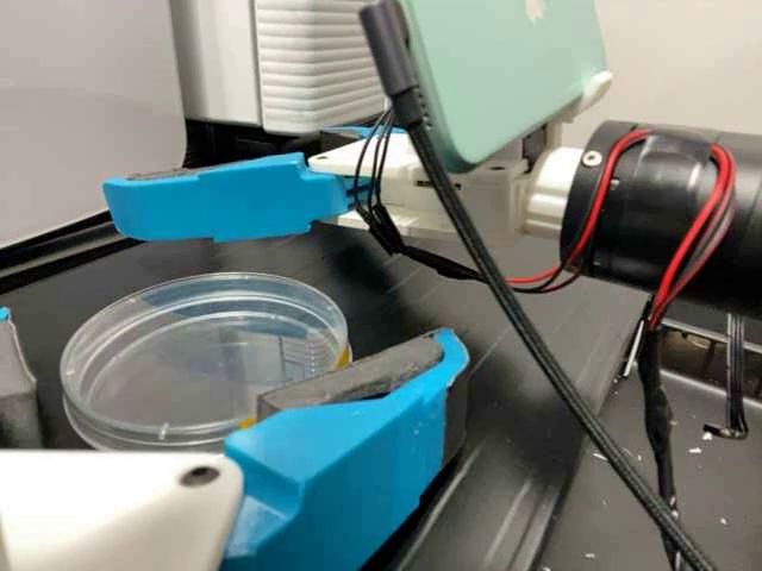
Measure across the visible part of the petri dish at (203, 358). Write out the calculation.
Physical size: about 8.8 cm
Edge pixels: (61, 381), (349, 343)
Size in the image = sqrt((349 - 61)^2 + (381 - 343)^2) = 290 px
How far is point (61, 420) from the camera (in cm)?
16.8
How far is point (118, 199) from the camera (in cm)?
23.0
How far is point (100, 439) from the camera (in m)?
0.145
